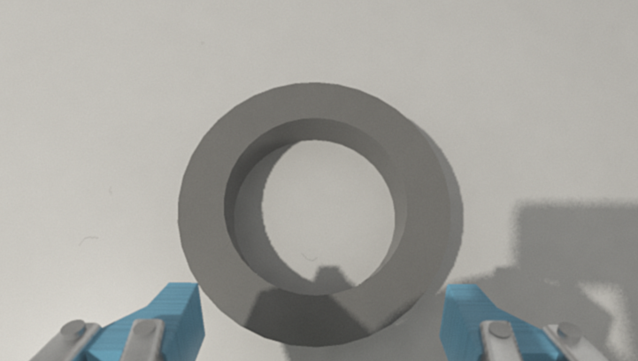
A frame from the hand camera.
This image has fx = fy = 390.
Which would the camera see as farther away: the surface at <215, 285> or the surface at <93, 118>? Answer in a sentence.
I think the surface at <93, 118>.
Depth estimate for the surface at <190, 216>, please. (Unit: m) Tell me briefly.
Roughly 0.159 meters.
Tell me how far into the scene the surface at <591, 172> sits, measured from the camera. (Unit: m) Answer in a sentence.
I'd say 0.197 meters.
